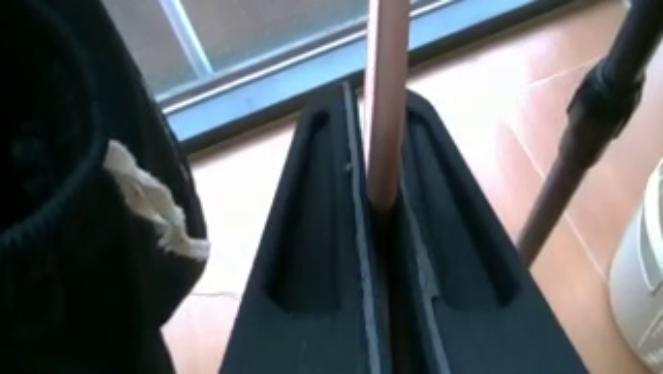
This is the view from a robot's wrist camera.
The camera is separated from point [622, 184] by 114.6 centimeters.
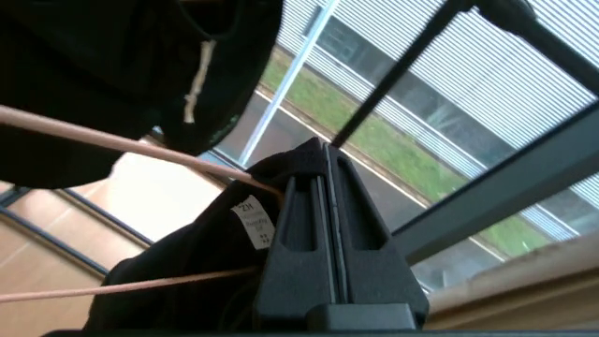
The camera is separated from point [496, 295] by 102.2 centimeters.
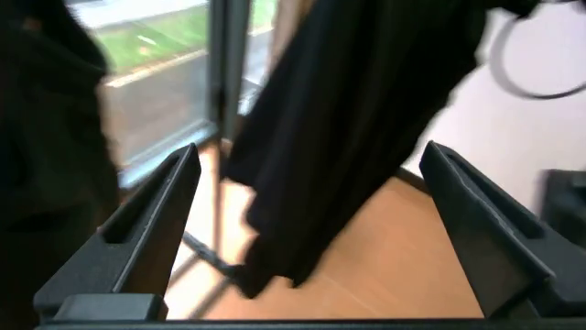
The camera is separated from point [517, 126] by 125.7 centimeters.
